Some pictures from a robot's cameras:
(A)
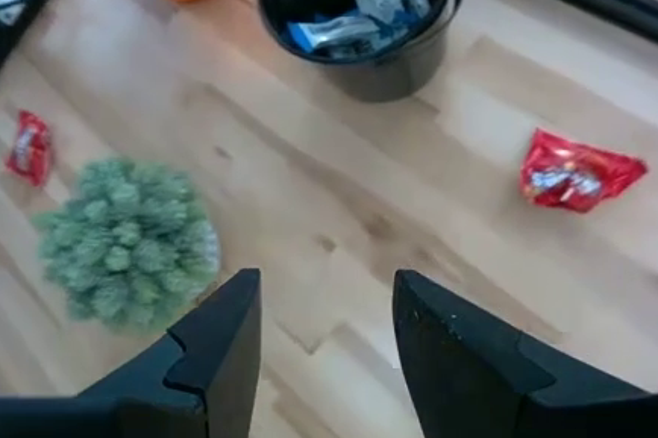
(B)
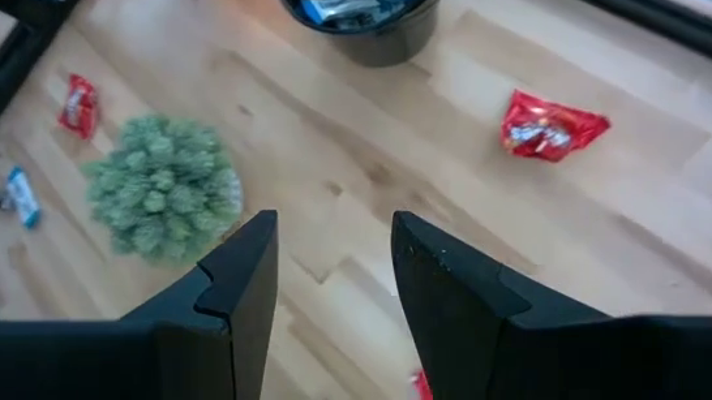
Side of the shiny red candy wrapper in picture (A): right.
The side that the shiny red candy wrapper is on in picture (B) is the right.
